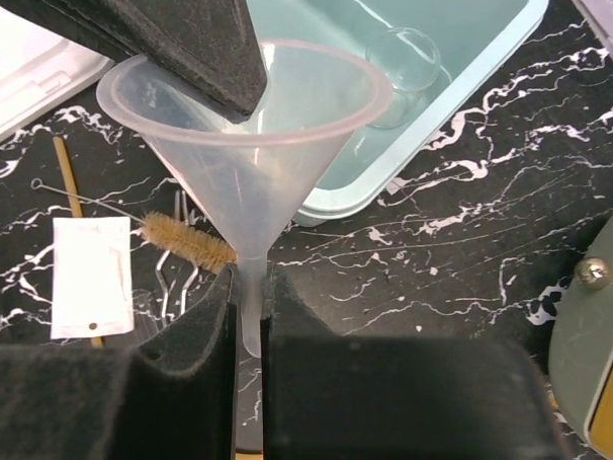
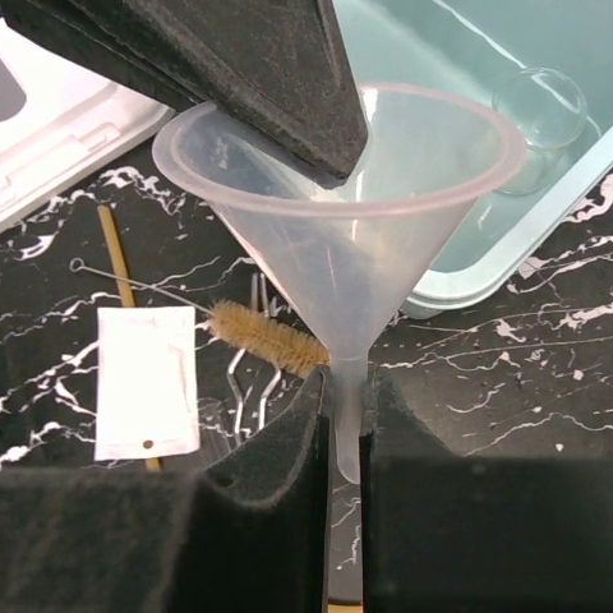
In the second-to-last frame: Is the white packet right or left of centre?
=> Left.
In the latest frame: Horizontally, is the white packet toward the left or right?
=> Left.
